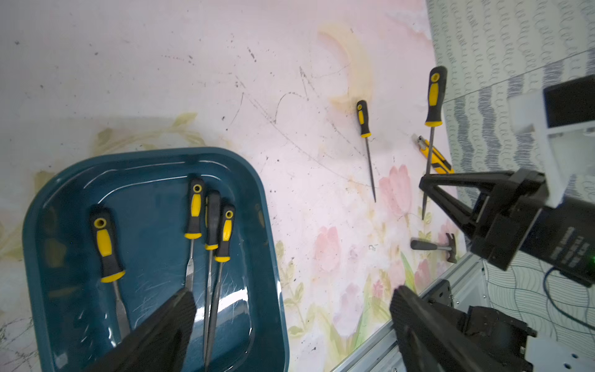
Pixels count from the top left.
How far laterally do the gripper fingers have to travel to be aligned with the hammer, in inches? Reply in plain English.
10.5 inches right.
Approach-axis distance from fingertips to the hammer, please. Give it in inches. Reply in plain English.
I'd say 10.8 inches.
